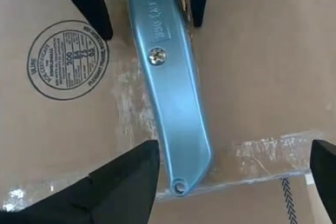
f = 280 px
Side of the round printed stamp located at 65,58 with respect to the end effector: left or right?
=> For the round printed stamp located at 65,58, it's left.
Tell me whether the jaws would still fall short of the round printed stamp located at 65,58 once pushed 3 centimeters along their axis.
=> yes
